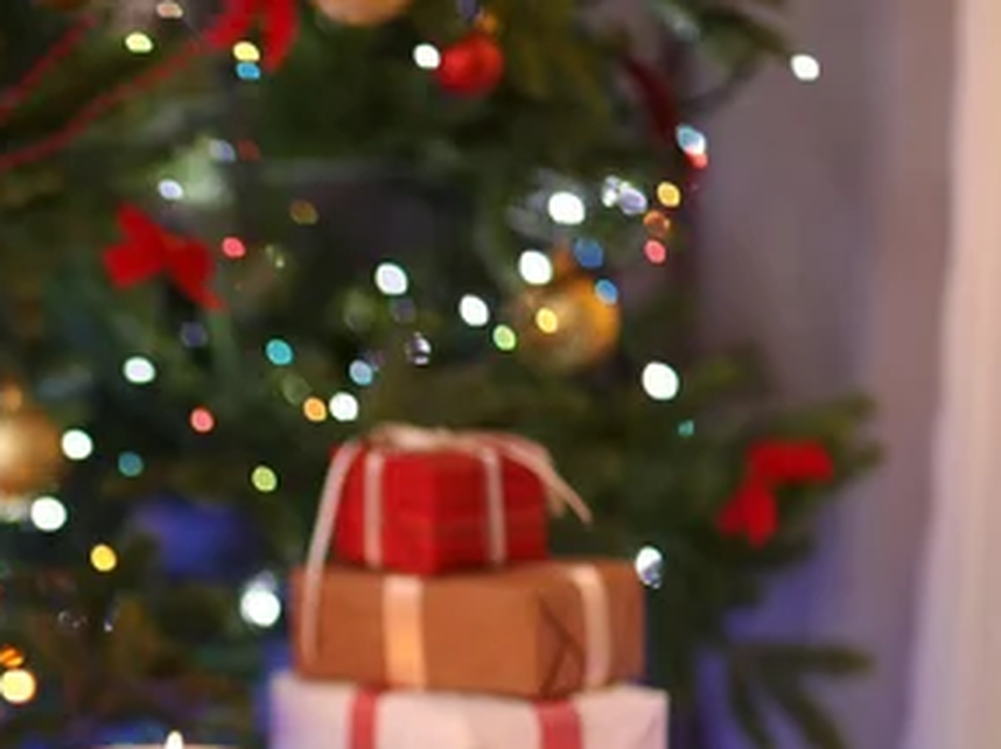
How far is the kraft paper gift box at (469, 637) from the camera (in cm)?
433.3
